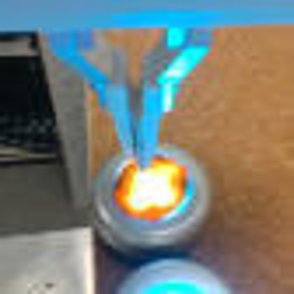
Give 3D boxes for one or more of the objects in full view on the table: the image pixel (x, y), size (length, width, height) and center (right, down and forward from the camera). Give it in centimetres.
round silver metal container: [138, 239]; [6.3, 5.8, 4.2]; [0.2, 3.6, 21.3] cm

